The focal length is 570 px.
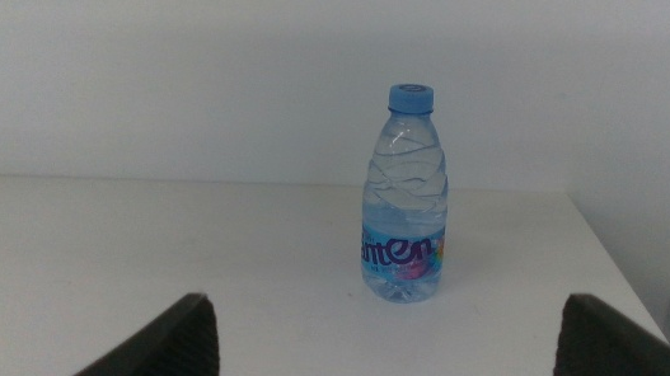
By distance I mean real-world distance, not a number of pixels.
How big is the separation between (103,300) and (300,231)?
0.188 meters

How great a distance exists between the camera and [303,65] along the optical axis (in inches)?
24.79

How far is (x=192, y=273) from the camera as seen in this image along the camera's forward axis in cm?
49.8

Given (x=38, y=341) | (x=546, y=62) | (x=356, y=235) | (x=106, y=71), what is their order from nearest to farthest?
(x=38, y=341)
(x=356, y=235)
(x=546, y=62)
(x=106, y=71)

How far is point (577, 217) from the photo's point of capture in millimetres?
610

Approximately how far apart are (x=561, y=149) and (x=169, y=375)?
0.624m

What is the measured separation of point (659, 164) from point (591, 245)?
0.558ft

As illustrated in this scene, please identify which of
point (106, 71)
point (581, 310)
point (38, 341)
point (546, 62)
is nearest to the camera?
point (581, 310)

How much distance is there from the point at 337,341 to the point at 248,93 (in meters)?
0.331

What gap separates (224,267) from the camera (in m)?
0.508

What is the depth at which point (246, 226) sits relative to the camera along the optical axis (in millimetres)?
581

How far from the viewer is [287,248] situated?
54.1 cm

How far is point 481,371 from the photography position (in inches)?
15.29

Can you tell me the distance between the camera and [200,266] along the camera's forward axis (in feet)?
1.671

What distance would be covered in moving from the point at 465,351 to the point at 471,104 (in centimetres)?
31.3

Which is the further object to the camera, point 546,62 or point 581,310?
point 546,62

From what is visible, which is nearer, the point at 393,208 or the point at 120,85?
the point at 393,208

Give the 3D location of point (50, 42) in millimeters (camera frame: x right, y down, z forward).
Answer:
(-309, -158, 641)

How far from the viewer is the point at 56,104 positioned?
2.201ft

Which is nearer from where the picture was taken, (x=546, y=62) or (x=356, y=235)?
(x=356, y=235)

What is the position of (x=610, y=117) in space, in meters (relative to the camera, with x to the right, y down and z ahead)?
(0.306, -0.078, 0.626)

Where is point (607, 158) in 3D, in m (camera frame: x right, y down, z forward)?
(0.310, -0.034, 0.645)

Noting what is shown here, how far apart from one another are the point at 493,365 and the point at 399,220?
0.121 metres
